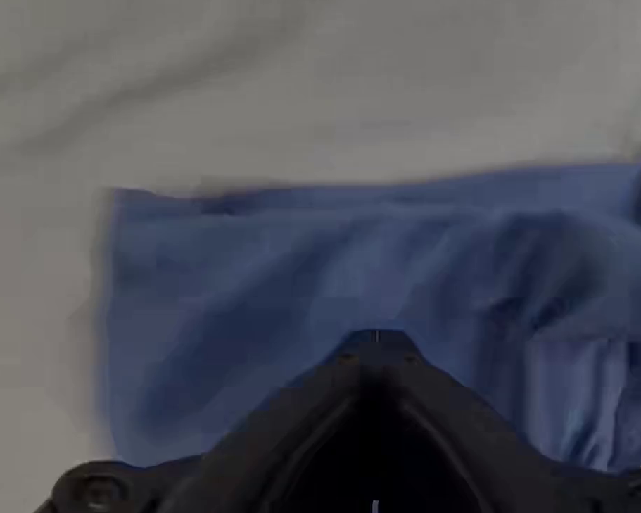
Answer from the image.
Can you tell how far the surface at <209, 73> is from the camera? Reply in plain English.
The range from the camera to the surface at <209, 73> is 17.6 centimetres.
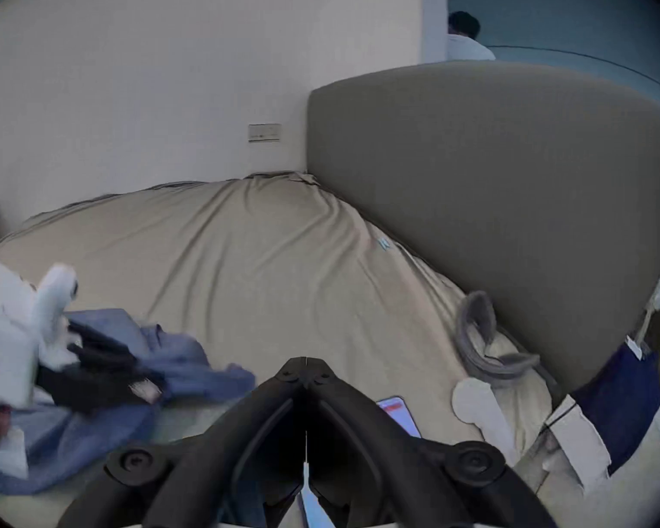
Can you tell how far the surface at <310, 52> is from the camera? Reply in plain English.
The range from the camera to the surface at <310, 52> is 103.6 centimetres.
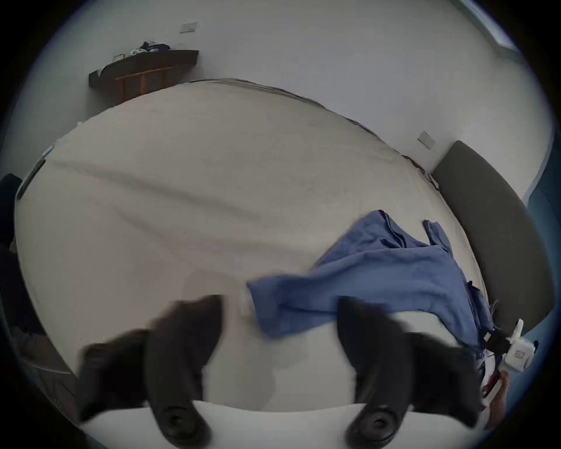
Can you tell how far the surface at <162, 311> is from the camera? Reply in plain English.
The range from the camera to the surface at <162, 311> is 11.1 centimetres.
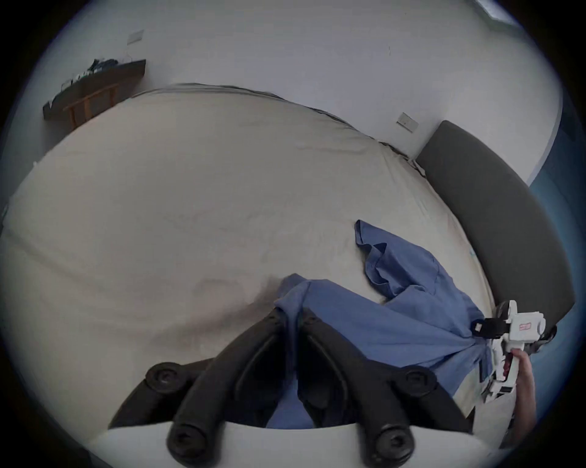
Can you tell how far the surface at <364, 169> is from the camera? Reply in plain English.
The range from the camera to the surface at <364, 169> is 50.8 centimetres.
